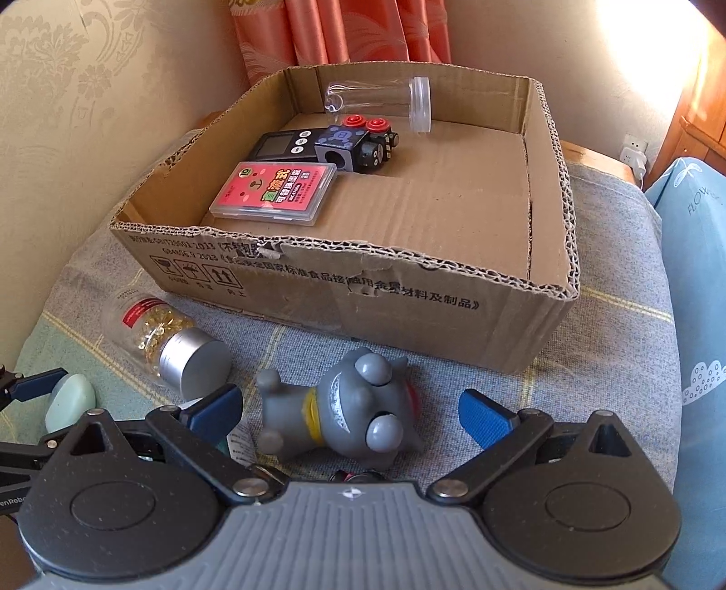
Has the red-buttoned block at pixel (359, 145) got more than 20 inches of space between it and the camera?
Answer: No.
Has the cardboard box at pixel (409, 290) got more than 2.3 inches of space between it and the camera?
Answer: Yes.
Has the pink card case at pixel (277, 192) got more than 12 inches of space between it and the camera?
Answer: No.
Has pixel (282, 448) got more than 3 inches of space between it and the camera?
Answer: Yes.
